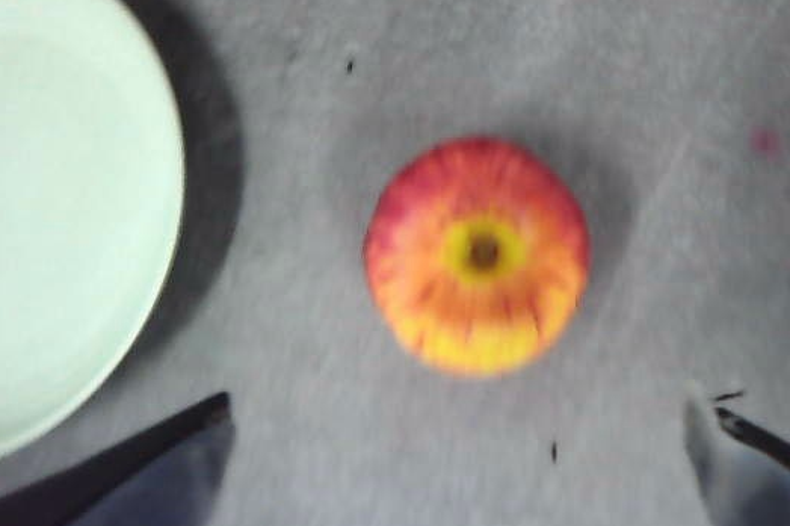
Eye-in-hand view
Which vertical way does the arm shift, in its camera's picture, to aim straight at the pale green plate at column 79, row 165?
up
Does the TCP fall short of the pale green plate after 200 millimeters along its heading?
no
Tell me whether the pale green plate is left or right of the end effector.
left
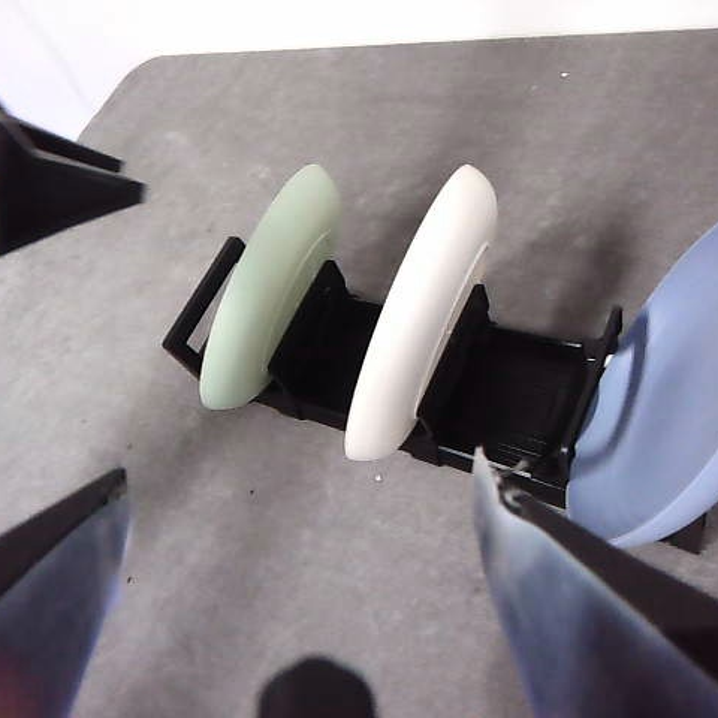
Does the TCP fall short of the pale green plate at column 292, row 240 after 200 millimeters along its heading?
yes
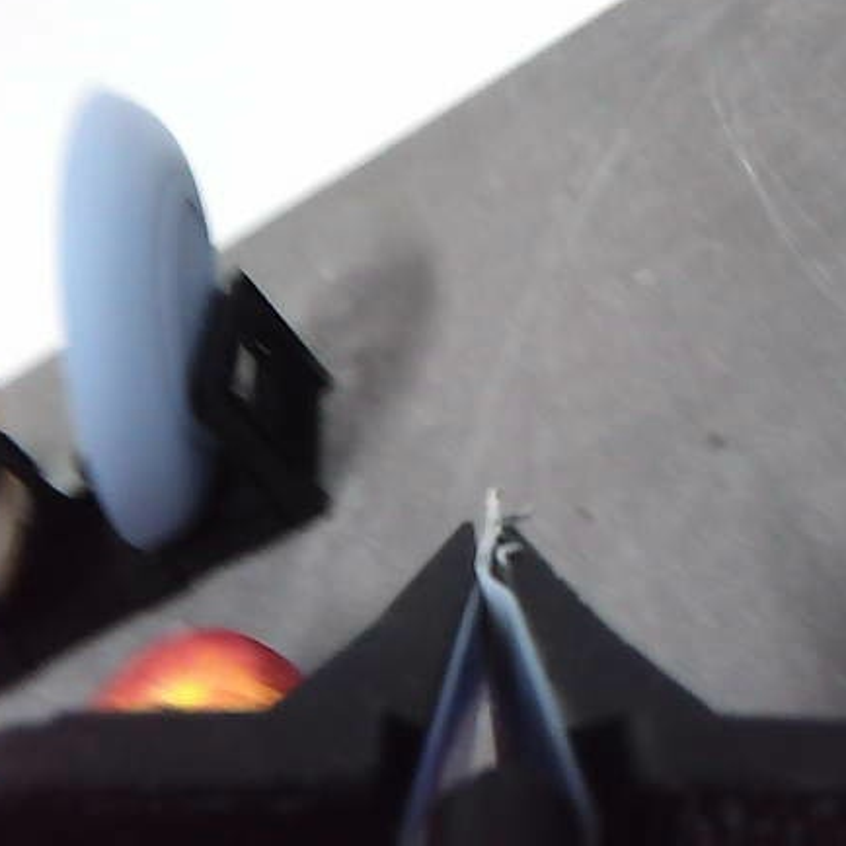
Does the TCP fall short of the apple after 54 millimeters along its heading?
yes
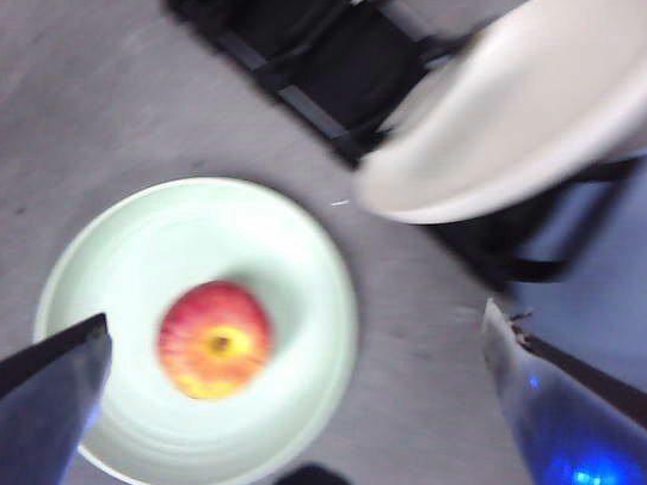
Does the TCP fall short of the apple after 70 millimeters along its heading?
yes
